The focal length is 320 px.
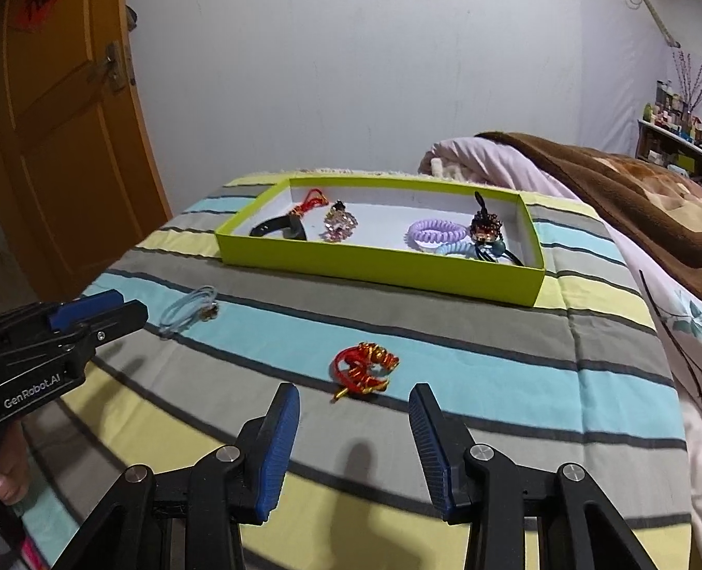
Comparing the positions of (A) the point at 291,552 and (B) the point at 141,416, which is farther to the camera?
(B) the point at 141,416

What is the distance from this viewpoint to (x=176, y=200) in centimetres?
125.3

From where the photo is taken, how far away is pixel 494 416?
0.487 feet

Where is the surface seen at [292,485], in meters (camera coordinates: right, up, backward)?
(-0.028, -0.095, -0.129)

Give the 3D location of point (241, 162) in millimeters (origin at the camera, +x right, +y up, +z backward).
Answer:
(-457, 524, -1218)

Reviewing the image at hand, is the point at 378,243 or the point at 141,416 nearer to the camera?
the point at 141,416

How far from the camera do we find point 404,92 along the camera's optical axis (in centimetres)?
114.3

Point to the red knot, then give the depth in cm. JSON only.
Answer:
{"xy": [365, 369], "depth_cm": 17.3}

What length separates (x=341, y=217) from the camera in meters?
0.321

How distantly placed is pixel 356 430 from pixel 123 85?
1.115 meters

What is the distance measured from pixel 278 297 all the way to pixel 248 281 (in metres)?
0.040

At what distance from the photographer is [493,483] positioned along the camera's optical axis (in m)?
0.059

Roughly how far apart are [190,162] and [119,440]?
1317 millimetres

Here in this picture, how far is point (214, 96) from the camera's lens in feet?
3.375

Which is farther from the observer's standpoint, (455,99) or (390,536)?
(455,99)

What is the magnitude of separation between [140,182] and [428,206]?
97.7 cm

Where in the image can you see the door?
(59, 136)

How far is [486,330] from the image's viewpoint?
7.79 inches

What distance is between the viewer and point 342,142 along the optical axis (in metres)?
1.244
